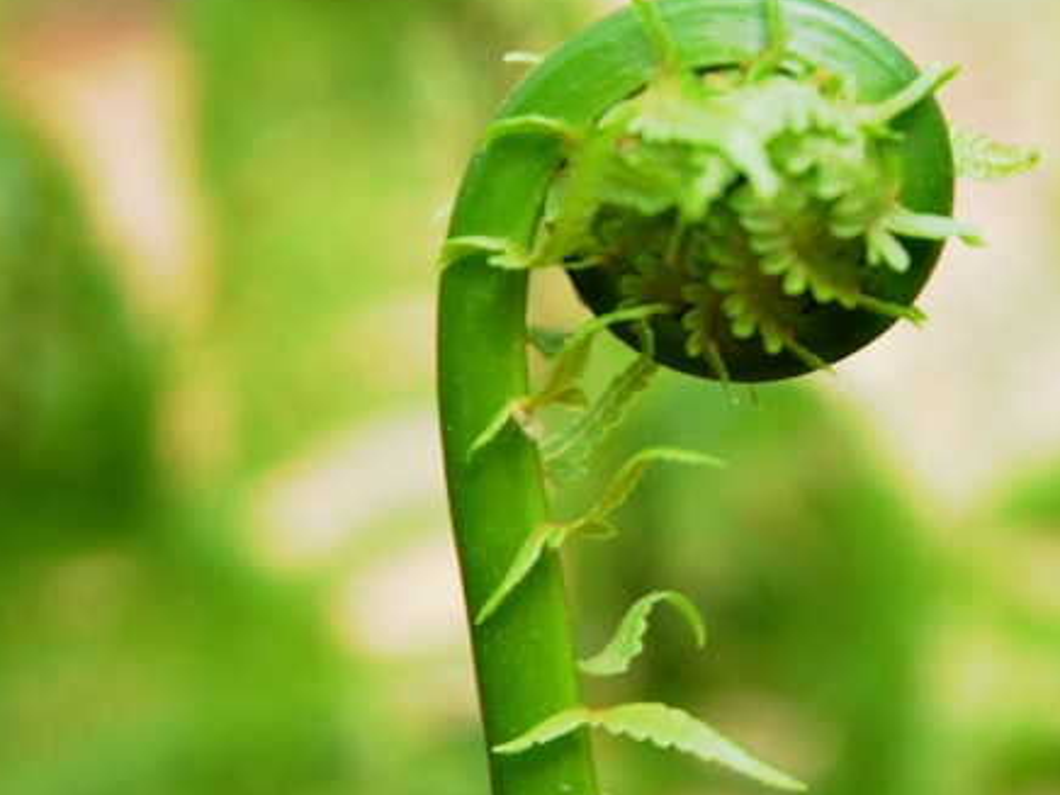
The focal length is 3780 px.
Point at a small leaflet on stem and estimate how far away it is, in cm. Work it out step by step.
Location: (655, 735)
Opposite edges: (497, 742), (803, 784)
Size in the image = sqrt((803 - 497)**2 + (784 - 742)**2) = 309 px
True size ~ 1.9 cm
Depth = focal length * true size / size in the image = 3780 * 1.9 / 309 = 23.2 cm
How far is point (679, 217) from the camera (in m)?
0.226
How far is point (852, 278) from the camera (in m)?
0.228
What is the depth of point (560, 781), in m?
0.236
